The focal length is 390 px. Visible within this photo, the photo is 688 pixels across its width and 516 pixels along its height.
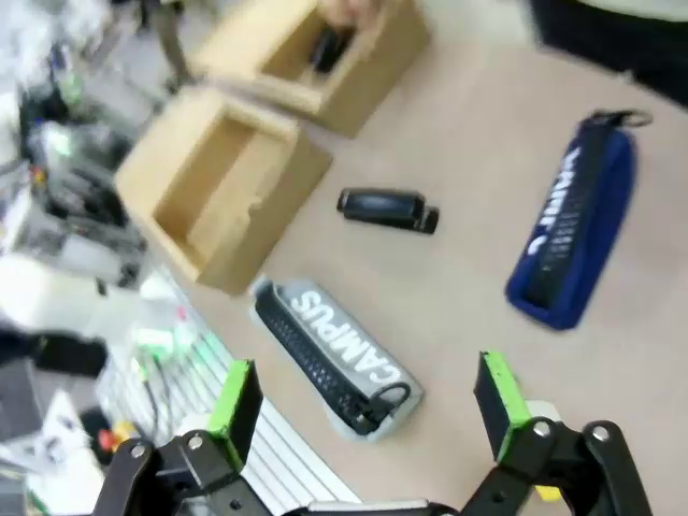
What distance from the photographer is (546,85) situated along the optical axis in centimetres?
41.5

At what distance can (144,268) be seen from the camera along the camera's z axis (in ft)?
7.34

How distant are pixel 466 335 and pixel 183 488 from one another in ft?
1.11

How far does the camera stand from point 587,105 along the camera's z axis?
38.3 cm

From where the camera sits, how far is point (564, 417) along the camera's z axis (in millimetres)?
314

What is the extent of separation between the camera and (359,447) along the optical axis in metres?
0.40

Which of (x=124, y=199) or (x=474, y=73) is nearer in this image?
(x=474, y=73)

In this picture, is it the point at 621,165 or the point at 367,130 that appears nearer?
the point at 621,165

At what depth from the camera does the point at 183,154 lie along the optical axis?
57.2 cm

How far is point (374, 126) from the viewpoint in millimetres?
520

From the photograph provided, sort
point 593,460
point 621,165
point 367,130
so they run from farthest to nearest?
1. point 367,130
2. point 621,165
3. point 593,460

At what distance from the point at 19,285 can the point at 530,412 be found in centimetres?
67.4

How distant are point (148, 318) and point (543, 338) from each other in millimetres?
702

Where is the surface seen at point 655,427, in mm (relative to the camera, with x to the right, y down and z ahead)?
(295, 152, 265)

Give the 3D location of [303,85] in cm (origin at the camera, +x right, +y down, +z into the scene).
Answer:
(-6.7, -30.2, 60.4)

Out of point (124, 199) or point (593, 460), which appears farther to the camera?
point (124, 199)

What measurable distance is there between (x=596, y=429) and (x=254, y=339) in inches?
18.30

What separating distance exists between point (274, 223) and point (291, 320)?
172 mm

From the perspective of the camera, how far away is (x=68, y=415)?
2.422 ft

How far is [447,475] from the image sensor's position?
0.35 m

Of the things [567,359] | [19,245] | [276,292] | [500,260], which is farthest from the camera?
[19,245]

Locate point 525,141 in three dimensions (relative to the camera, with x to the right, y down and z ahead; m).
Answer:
(0.213, -0.147, 0.412)

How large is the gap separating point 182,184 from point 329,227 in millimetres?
261
